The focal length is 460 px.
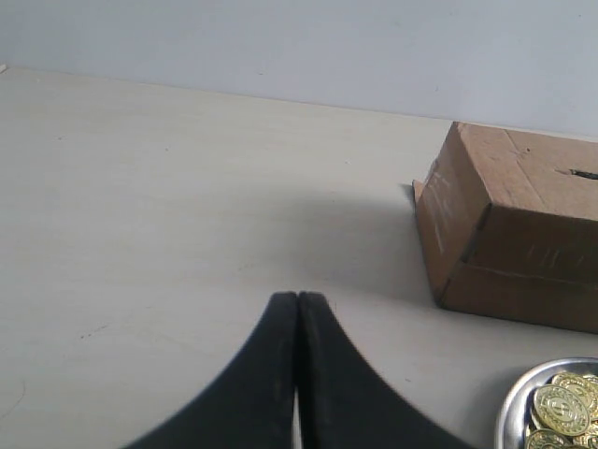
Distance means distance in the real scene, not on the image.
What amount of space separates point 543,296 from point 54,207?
411mm

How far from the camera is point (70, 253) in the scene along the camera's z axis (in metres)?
0.37

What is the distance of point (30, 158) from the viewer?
0.47 metres

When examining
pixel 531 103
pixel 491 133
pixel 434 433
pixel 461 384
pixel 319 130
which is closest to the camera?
pixel 434 433

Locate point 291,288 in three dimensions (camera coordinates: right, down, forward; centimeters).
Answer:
(-0.4, 6.8, 36.7)

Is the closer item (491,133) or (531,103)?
(491,133)

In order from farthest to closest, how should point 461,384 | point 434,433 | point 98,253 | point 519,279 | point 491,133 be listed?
point 491,133
point 98,253
point 519,279
point 461,384
point 434,433

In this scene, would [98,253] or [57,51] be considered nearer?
[98,253]

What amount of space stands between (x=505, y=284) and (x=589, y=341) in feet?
0.28

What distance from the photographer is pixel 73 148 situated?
1.628ft

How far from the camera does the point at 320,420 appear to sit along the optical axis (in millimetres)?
65

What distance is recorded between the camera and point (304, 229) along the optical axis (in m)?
0.43

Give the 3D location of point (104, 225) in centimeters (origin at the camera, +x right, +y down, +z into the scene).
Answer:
(-16.8, 1.9, 40.2)

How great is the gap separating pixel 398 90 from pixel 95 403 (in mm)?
547

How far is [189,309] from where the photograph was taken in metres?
0.34

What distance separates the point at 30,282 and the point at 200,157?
0.729ft

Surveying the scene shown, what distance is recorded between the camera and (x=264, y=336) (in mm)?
92

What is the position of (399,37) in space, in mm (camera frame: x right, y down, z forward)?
(136, -221, 618)

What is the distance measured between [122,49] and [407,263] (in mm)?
478

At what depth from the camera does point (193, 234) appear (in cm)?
40.7

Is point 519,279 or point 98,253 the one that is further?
point 98,253

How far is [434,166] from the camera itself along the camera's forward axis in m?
0.44

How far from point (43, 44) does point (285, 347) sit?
68.0cm
